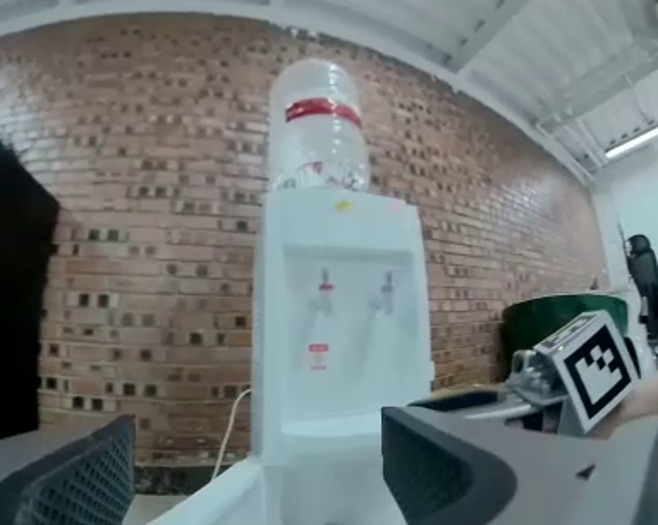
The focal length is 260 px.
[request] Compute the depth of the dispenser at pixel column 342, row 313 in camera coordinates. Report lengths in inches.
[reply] 16.9 inches
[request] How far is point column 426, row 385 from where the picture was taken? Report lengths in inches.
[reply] 17.0 inches
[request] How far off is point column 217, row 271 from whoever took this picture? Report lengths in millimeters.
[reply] 852 millimeters
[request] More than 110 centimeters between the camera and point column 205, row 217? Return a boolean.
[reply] false
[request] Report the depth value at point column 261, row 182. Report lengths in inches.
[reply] 39.8 inches
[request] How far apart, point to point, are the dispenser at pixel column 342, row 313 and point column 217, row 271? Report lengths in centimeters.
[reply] 59.5 centimeters
